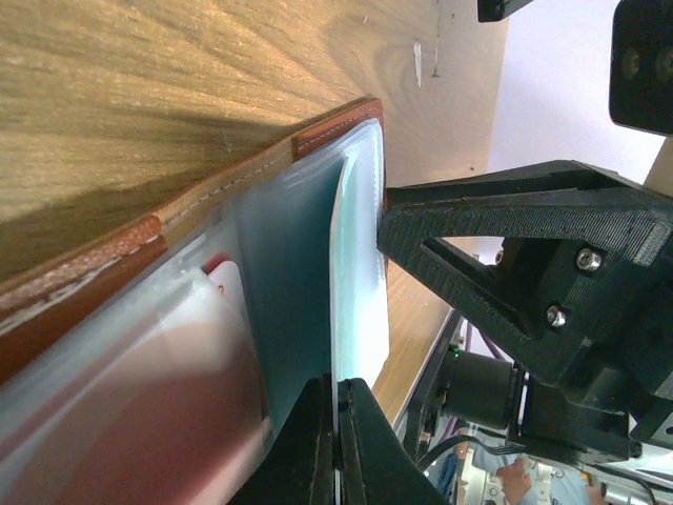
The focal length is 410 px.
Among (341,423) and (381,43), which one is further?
(381,43)

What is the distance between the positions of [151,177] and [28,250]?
0.020m

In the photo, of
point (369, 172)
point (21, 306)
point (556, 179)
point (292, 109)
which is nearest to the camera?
point (21, 306)

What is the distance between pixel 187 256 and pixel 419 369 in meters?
0.285

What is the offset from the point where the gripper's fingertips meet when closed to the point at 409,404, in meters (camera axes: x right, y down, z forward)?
(0.055, 0.077, 0.214)

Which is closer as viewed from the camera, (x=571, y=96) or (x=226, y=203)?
(x=226, y=203)

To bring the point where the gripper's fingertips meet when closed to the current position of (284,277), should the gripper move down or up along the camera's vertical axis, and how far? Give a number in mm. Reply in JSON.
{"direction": "up", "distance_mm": 30}

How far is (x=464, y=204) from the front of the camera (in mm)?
130

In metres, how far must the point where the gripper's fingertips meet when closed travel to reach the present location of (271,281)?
0.033

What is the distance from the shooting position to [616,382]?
0.126 metres

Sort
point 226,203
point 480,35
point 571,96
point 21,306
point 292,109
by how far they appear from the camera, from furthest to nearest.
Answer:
1. point 571,96
2. point 480,35
3. point 292,109
4. point 226,203
5. point 21,306

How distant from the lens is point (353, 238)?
12.0 centimetres

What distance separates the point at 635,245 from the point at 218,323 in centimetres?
11.3

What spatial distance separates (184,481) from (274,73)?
8.0 centimetres

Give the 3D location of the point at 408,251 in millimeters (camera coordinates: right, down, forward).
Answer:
(25, -2, 139)

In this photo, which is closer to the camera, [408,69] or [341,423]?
[341,423]

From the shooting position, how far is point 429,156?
229 mm

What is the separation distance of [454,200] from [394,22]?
6.6 centimetres

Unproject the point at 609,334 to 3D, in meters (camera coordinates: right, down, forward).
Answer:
(0.085, 0.024, 0.127)

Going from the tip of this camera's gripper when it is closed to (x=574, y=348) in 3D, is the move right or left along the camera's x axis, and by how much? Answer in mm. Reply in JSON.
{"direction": "right", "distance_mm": 75}

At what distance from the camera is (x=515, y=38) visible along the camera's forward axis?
1.788 ft

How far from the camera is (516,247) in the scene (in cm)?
16.1

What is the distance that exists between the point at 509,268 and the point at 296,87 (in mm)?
113

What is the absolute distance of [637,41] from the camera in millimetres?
137

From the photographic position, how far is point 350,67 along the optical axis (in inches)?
4.61

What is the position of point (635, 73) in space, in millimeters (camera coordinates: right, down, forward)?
(103, -63, 140)

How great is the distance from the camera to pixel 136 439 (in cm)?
6.1
